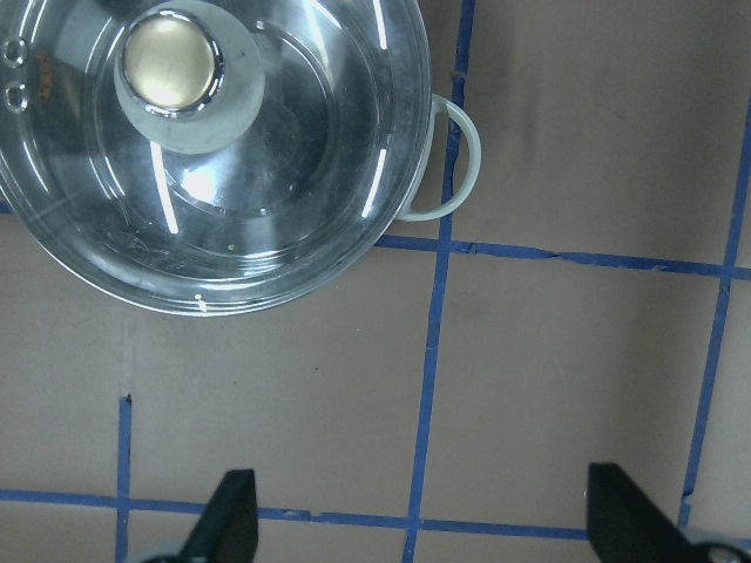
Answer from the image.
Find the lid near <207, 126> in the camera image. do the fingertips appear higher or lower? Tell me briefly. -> The fingertips are lower in the camera image.
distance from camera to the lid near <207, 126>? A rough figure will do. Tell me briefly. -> The depth is 24 centimeters.
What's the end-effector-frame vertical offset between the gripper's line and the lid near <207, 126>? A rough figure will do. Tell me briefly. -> A correction of 12 centimeters up.
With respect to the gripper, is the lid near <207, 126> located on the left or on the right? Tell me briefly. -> Left, no doubt.
